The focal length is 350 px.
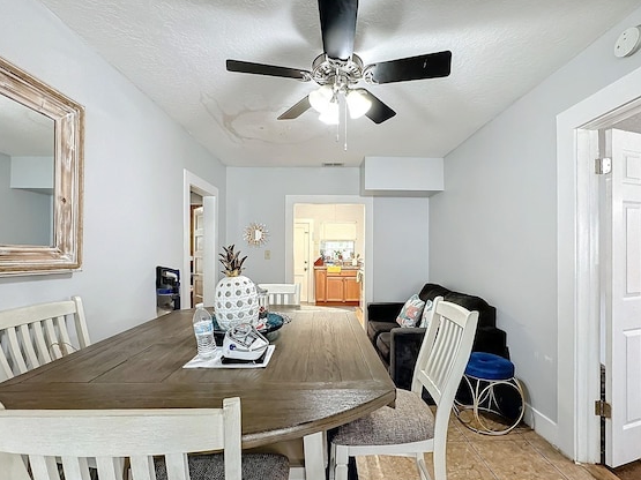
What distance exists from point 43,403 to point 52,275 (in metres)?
0.93

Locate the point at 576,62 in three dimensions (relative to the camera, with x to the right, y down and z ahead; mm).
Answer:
(1421, -978, 1952)

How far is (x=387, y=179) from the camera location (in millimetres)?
4179

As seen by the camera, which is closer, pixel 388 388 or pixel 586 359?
pixel 388 388

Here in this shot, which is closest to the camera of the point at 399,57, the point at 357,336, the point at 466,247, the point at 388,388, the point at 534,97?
the point at 388,388

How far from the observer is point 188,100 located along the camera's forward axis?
2.64 metres

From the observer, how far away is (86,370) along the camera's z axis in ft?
3.97

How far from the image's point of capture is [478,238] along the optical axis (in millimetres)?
3232

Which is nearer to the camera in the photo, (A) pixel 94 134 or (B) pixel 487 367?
(A) pixel 94 134

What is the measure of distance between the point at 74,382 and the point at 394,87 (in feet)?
7.55

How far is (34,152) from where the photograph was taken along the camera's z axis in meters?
1.58

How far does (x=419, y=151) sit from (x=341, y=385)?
11.1ft

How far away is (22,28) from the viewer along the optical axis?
1539 mm

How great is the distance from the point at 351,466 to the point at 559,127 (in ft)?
7.63

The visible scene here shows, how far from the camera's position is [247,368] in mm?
1235

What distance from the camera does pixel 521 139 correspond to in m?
2.53

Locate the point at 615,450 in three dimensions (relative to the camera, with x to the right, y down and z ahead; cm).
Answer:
(158, 113, 183)

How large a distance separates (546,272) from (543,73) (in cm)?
123

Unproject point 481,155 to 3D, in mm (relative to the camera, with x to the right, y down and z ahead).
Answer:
(1461, -767, 3196)

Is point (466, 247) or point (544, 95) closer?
point (544, 95)

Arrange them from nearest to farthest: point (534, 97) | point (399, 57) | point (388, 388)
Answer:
point (388, 388)
point (399, 57)
point (534, 97)

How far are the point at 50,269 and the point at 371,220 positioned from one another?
144 inches

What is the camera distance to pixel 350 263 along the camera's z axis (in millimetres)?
8994
